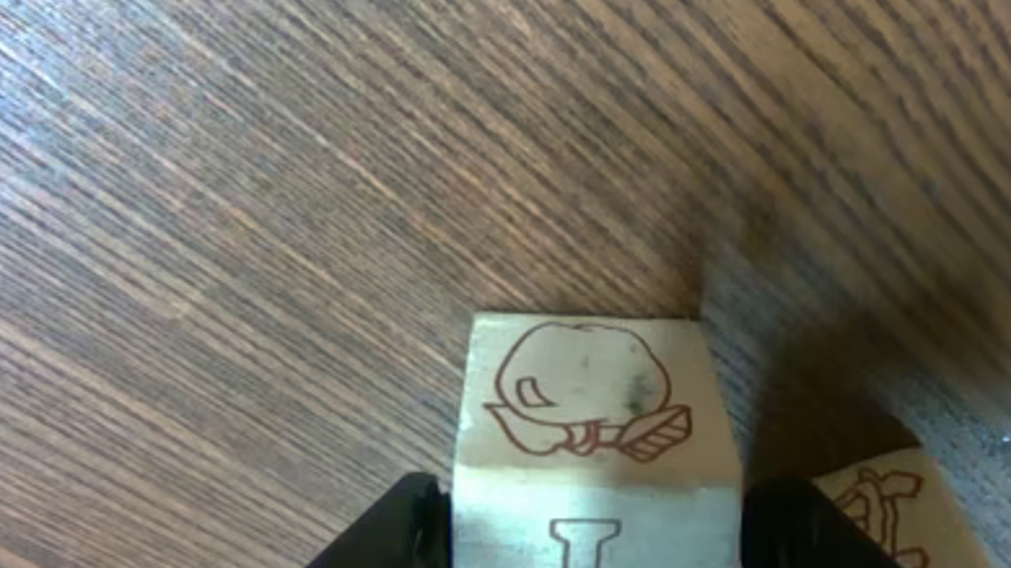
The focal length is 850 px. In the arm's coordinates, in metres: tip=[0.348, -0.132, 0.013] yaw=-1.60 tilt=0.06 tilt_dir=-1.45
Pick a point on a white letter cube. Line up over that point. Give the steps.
White letter cube: at (587, 449)
Where the gripper would land: (605, 518)
Offset right in the image ≈ -0.001 m
Offset up in the image ≈ 0.009 m
Image right, in the arm's axes = (cos(yaw), sin(yaw)) = (cos(-1.60), sin(-1.60)) = (-0.029, -1.000)
Image up, in the arm's axes = (-sin(yaw), cos(yaw)) = (1.000, -0.029)
Move = offset right × image right + offset up × image up = -0.001 × (-0.029, -1.000) + 0.009 × (1.000, -0.029) = (0.009, 0.001) m
Goal = tip + move = (0.348, -0.132) + (0.009, 0.001) = (0.357, -0.131) m
Distance to move = √(0.009² + 0.001²) = 0.009 m
Lined up before moving (within 0.02 m)? 0.009 < 0.02, so yes
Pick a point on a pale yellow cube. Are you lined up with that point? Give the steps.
Pale yellow cube: at (918, 527)
Where the gripper would land: (605, 518)
Offset right in the image ≈ 0.043 m
Offset up in the image ≈ -0.015 m
Image right, in the arm's axes = (cos(yaw), sin(yaw)) = (cos(-1.60), sin(-1.60)) = (-0.029, -1.000)
Image up, in the arm's axes = (-sin(yaw), cos(yaw)) = (1.000, -0.029)
Move = offset right × image right + offset up × image up = 0.043 × (-0.029, -1.000) + (-0.015) × (1.000, -0.029) = (-0.016, -0.043) m
Goal = tip + move = (0.348, -0.132) + (-0.016, -0.043) = (0.332, -0.175) m
Distance to move = √((-0.016)² + (-0.043)²) = 0.046 m
Lined up (within 0.02 m)? 0.046 ≥ 0.02, so no
